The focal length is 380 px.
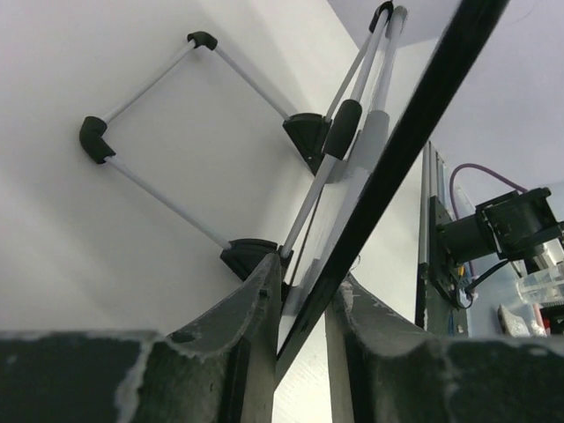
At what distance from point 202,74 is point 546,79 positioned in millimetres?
655

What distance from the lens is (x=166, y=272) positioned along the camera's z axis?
0.697ft

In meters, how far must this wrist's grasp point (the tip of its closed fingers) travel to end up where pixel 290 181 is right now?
0.19

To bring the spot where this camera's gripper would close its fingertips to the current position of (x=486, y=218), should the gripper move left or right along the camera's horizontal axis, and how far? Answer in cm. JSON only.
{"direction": "right", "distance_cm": 27.2}

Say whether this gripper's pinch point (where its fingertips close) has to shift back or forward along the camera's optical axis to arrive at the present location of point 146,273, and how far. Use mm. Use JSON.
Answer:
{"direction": "forward", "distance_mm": 55}

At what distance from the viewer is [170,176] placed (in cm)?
24.2

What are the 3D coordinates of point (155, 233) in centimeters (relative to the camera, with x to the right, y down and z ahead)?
(-7.0, 1.2, 21.8)

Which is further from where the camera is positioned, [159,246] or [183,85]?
[183,85]

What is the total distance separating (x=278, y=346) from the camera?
119 millimetres

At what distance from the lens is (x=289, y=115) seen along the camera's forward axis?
38.0 cm

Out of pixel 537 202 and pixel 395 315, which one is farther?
pixel 537 202

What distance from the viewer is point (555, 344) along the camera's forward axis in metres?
0.03

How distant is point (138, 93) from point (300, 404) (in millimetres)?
224

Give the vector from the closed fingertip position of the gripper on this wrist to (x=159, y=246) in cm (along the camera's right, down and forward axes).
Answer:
(-7.6, 0.0, 6.7)

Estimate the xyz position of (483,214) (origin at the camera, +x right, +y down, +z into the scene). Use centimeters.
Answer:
(27.9, 0.4, 50.8)

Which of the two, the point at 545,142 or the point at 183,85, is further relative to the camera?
the point at 545,142

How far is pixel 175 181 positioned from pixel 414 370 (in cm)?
22.6

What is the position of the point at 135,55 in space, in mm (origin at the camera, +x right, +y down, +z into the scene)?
(-98, -105, 261)

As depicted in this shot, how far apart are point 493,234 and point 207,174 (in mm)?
415

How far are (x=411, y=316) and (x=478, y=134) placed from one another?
1.662 feet

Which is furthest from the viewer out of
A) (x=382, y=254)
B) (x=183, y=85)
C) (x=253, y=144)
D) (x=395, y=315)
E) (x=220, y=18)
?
(x=382, y=254)

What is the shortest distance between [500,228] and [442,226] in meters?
0.09

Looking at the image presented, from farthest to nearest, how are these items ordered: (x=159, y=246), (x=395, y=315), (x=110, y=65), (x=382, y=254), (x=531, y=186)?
(x=531, y=186) > (x=382, y=254) > (x=110, y=65) > (x=159, y=246) > (x=395, y=315)

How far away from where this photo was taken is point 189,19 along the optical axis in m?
0.32

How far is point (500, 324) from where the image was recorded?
2.095 ft

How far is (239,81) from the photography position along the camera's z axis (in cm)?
34.1

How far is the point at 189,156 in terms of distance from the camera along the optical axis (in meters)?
0.26
